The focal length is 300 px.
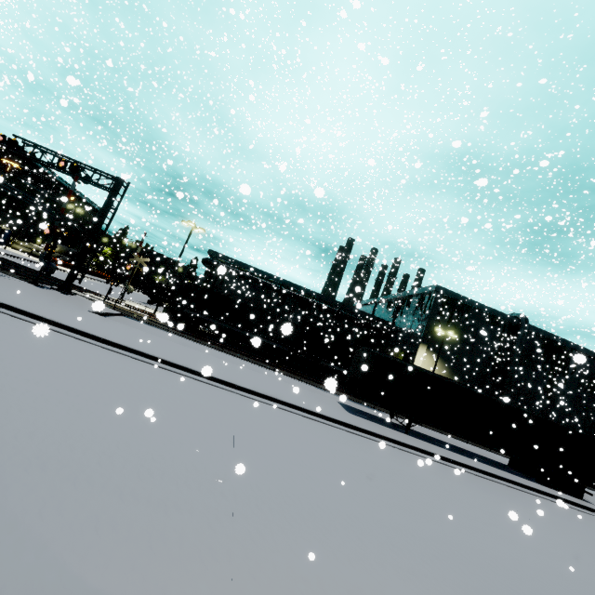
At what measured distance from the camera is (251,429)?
28.7 ft

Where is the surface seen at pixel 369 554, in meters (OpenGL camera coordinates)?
(1.20, -4.29, -4.96)

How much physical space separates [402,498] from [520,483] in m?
11.8

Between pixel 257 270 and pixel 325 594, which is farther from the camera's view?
pixel 257 270

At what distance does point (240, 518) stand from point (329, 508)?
2.19 m

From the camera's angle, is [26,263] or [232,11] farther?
[26,263]

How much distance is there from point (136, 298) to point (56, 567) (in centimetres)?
4922

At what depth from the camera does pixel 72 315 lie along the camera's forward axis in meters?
13.7

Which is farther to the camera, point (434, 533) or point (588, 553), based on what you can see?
point (588, 553)

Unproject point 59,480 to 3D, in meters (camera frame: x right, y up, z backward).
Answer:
(-3.18, -2.45, -3.98)

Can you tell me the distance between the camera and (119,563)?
3.15 m

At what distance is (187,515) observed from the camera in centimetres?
423

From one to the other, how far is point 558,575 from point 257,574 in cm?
795

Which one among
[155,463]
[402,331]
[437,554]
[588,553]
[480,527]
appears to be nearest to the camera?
[155,463]

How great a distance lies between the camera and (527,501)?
12.9 m

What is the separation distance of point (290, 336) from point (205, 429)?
67.4 ft

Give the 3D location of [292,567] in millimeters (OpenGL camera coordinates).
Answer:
(-69, -3660, -4031)

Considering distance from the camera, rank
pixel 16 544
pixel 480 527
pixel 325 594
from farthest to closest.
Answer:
pixel 480 527, pixel 325 594, pixel 16 544

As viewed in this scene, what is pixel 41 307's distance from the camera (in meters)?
12.9

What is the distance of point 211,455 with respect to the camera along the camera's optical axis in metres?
6.27

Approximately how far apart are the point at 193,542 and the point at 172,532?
0.31 meters

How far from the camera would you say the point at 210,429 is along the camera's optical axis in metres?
7.54

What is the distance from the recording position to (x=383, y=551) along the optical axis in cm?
519
